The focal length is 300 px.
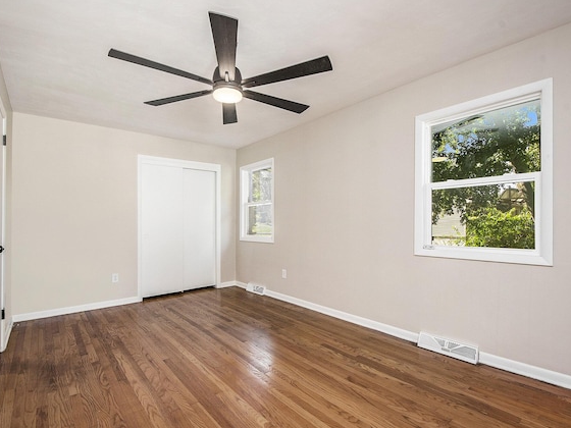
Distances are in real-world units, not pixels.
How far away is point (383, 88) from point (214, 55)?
1.73 m

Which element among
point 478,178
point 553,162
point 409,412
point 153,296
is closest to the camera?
point 409,412

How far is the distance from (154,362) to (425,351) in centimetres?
239

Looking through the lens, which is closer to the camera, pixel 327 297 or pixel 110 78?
pixel 110 78

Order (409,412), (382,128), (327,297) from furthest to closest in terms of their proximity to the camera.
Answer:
1. (327,297)
2. (382,128)
3. (409,412)

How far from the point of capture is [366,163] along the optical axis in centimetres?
344

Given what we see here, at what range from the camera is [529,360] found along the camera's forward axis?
2313mm

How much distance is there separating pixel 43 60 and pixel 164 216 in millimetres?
2640

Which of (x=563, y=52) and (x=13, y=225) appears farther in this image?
(x=13, y=225)

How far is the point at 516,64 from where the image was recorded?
2389 mm

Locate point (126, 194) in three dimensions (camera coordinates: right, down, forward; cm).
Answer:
(-232, -29, 439)

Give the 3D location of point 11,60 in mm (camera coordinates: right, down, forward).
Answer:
(-2332, -1306, 2534)

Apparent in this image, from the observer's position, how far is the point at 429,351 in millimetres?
2773

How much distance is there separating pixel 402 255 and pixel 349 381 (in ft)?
4.51

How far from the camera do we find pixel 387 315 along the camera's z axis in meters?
3.20

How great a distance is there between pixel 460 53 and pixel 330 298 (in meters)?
2.85

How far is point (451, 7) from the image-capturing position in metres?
1.99

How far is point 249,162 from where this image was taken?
5.29 metres

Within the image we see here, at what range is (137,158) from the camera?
4473 millimetres

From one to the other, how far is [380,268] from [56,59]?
3.60 metres

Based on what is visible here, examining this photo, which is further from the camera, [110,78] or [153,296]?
[153,296]

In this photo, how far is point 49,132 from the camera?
12.5 feet

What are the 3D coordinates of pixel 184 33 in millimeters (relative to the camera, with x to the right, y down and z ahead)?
(-742, -1321, 2195)
